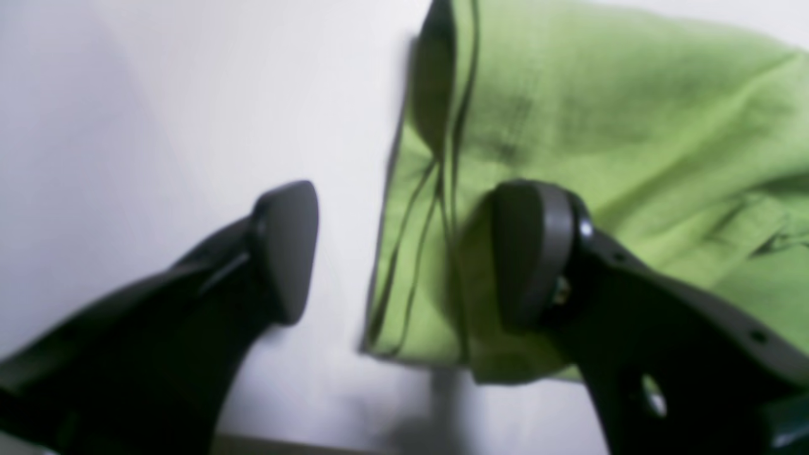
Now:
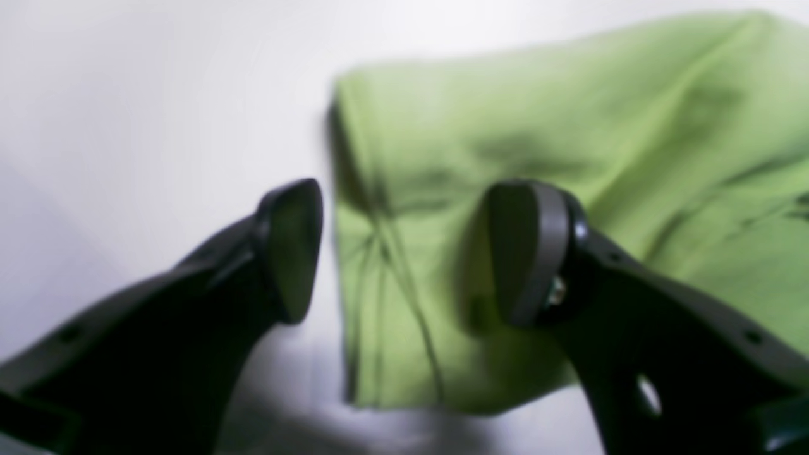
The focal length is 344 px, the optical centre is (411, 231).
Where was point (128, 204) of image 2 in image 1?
[238, 127]
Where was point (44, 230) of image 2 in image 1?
[160, 134]
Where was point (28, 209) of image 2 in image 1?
[155, 112]
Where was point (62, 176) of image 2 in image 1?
[195, 91]
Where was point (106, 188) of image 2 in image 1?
[226, 110]
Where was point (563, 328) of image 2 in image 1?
on the gripper
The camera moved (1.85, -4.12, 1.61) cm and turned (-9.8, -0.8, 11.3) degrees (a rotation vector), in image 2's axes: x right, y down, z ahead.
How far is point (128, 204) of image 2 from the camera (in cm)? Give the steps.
Same point in image 1: (238, 127)
Lens distortion: small
Without the rotation = (238, 127) rotated by (9.8, 0.8, -11.3) degrees = (210, 99)
Parallax in y = 99 - 204 = -105 px
Pixels from centre = 99 - 231 = -132 px
Depth = (focal length * move down - pixels from centre * move ahead) / parallax = (344 * (-4.12) - (-132) * 1.61) / (-105) = (-1417.28 - (-212.52)) / (-105) = -1204.76 / (-105) = 11.5 cm
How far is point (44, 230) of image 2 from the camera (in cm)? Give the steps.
Same point in image 1: (160, 134)
Lens distortion: too large to triangulate
Depth by eye ~ 11.4 cm
